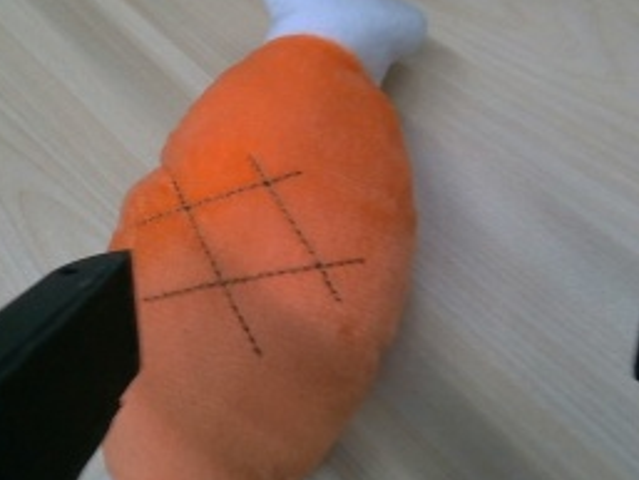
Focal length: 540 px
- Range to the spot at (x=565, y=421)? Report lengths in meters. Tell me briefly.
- It's 0.143 m away.
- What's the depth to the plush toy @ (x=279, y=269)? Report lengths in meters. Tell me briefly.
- Its depth is about 0.120 m.
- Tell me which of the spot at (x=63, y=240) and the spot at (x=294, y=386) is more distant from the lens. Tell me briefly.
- It's the spot at (x=63, y=240).
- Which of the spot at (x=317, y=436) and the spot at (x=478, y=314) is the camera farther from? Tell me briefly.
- I think the spot at (x=478, y=314).
